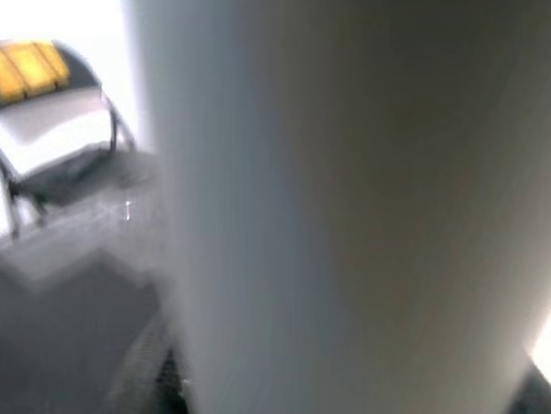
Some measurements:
Q: Find the real distance, not the image one, between the spot at 261,78 and the spot at 270,380.
A) 104 millimetres
B) 48 millimetres
C) 225 millimetres
D) 22 millimetres
A: B
Q: Estimate the camera's range to the spot at 270,380.
A) 32 millimetres
B) 64 millimetres
A: B
Q: How far into the scene is the spot at 331,109, counting from the camera?
A) 13 millimetres
B) 42 millimetres
C) 24 millimetres
A: B
Q: Please report the distance between the lens and the spot at 423,194.
A) 48 millimetres
B) 101 millimetres
A: A
